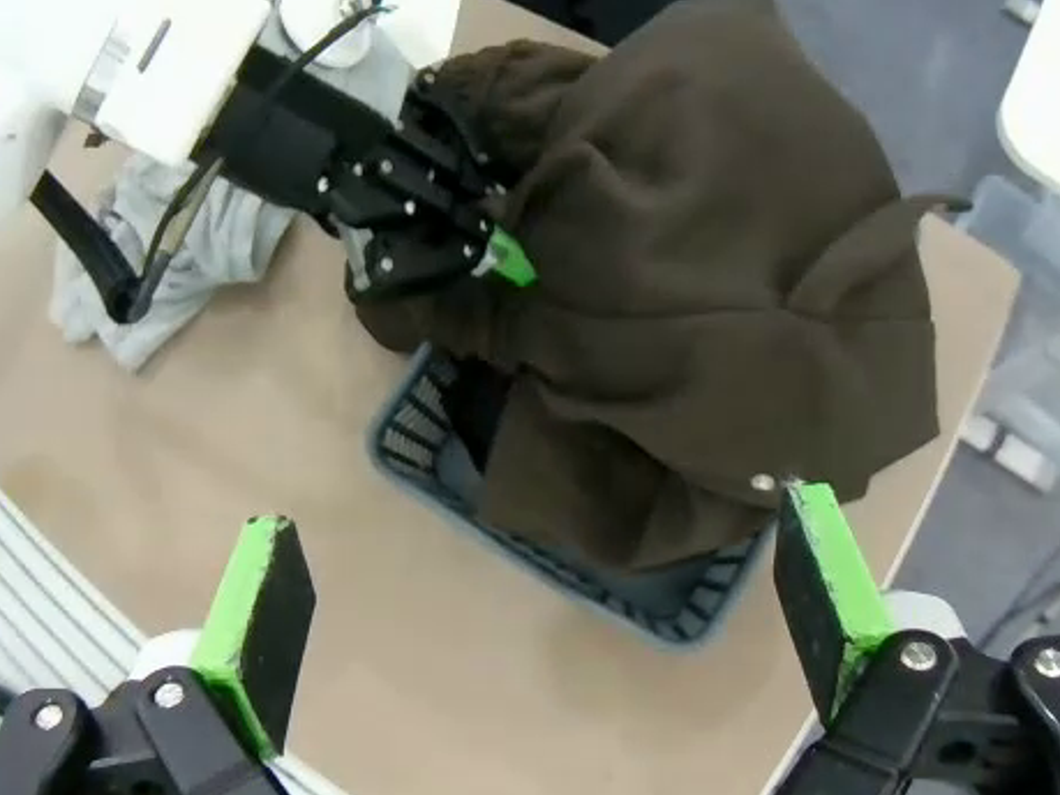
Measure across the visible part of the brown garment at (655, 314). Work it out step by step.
Physical size ≈ 25.0 cm
Opposite edges: (594, 61), (713, 548)
Apparent size = √((713 − 594)² + (548 − 61)²) = 501 px
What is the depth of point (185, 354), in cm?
61.0
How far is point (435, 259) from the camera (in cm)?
35.6
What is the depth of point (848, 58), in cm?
170.8
